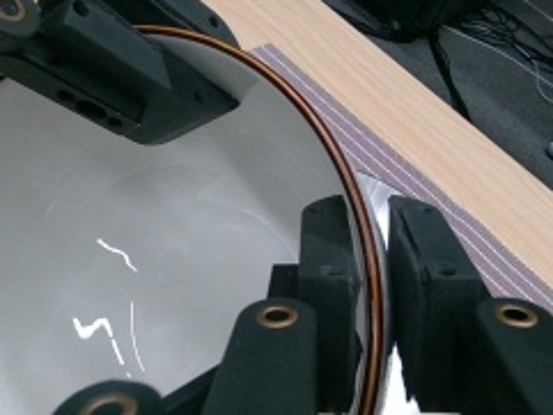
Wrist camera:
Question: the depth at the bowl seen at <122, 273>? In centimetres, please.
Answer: 14.4

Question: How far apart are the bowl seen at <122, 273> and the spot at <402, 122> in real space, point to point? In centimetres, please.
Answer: 33.5

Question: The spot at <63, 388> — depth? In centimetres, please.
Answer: 13.5

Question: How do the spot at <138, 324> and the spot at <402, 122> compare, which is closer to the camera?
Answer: spot at <138, 324>

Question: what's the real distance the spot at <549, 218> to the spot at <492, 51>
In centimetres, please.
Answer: 171.4

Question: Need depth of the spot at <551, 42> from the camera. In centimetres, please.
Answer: 198.0

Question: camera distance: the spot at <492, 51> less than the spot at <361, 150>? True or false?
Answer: False.

